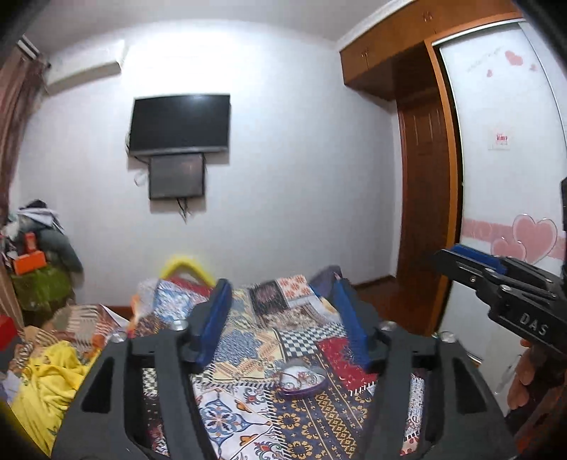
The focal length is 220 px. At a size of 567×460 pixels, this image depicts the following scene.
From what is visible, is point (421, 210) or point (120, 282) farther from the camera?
point (421, 210)

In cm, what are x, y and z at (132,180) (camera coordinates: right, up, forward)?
(-106.2, 33.4, 123.3)

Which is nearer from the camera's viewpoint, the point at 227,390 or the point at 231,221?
the point at 227,390

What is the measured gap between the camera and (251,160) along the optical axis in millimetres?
1524

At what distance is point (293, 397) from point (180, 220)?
1.36m

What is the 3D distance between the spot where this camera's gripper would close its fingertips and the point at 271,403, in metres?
0.36

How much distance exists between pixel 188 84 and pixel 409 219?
2319 millimetres

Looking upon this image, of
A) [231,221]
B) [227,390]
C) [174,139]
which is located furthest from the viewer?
[231,221]

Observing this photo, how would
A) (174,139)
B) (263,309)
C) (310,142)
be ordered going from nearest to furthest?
(263,309) < (174,139) < (310,142)

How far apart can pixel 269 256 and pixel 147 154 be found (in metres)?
1.17

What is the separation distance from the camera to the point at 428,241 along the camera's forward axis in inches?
67.45

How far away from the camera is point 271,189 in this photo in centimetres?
160.4

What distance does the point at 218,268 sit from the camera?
154.2 cm

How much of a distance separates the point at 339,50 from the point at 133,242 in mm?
2542

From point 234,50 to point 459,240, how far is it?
2.12 m

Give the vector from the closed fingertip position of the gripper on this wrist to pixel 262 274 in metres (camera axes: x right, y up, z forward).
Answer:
(-0.168, -0.331, 1.538)

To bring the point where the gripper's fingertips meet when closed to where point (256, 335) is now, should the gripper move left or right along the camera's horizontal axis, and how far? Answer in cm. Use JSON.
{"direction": "left", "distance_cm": 7.4}

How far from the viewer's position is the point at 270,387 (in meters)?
0.37

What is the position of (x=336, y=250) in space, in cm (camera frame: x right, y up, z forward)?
(46.5, -19.9, 188.9)

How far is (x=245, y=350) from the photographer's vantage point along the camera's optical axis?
1.518 ft

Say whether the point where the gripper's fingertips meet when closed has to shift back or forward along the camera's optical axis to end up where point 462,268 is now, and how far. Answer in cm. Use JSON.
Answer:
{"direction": "back", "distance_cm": 2.0}

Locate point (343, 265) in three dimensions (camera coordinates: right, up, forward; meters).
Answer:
(0.547, -0.349, 1.947)

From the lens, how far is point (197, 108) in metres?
1.26

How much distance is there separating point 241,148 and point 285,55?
39.07 inches

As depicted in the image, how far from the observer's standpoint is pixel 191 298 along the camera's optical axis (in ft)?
2.36

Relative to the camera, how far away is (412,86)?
1.44 m

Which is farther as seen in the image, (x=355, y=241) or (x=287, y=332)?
(x=355, y=241)
